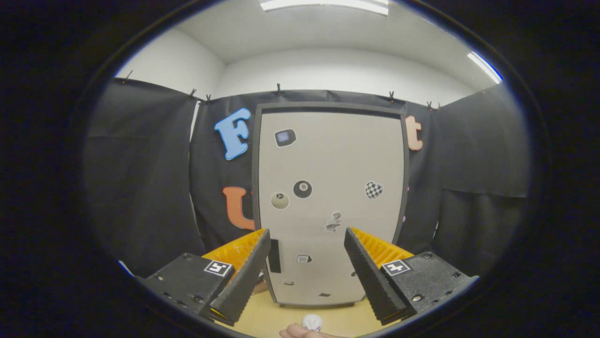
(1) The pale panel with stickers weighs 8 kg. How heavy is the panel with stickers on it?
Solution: 8 kg.
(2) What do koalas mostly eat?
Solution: Koalas mostly eat eucalyptus leaves.
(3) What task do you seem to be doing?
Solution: I seem to be reaching my open gripper towards a pale panel with stickers, perhaps to open it.
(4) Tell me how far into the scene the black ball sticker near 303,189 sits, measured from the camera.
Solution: 31.5cm
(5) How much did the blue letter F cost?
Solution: I can't tell from the photo.
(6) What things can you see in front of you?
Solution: A pale panel with stickers, colourful letters, black curtains, a tabletop, a person's fingers, ceiling lights.
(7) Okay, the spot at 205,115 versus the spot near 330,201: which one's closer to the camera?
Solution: the spot near 330,201
